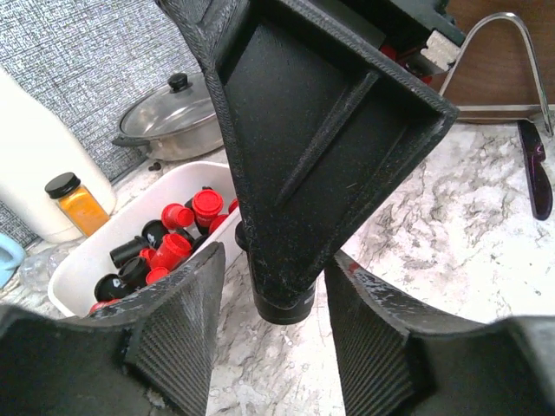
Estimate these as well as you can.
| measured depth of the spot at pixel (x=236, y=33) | 3 inches. |
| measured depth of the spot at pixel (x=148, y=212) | 18 inches. |
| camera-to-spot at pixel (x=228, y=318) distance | 14 inches. |
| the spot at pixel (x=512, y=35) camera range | 15 inches. |
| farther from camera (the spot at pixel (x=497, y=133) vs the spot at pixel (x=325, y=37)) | The spot at pixel (x=497, y=133). |
